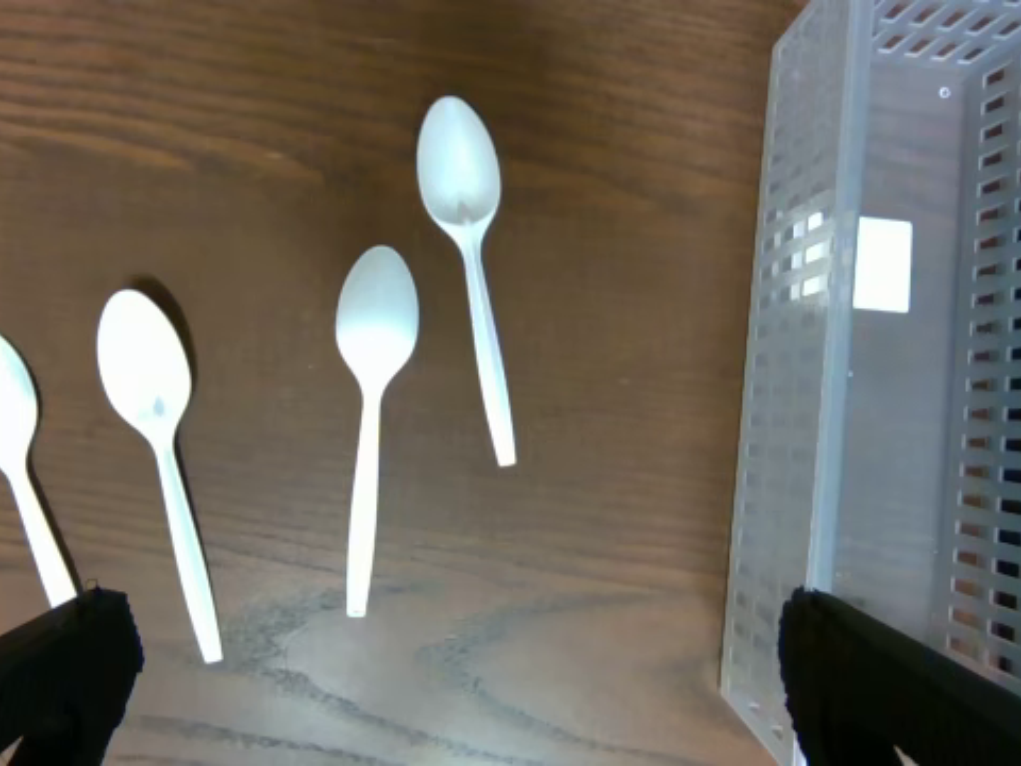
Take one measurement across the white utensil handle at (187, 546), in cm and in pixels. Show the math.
Physical size ≈ 9.9 cm
Edge pixels: (167, 445), (212, 662)
Size in the image = √((212 − 167)² + (662 − 445)²) = 222 px
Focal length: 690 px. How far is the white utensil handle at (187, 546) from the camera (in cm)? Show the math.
Distance = focal length × physical size ÷ size in the image = 690 × 9.9 ÷ 222 = 30.8 cm
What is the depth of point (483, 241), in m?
0.325
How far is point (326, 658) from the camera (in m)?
0.313
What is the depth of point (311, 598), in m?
0.314
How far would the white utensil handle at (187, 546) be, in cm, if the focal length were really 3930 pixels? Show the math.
Distance = focal length × physical size ÷ size in the image = 3930 × 9.9 ÷ 222 = 175.3 cm
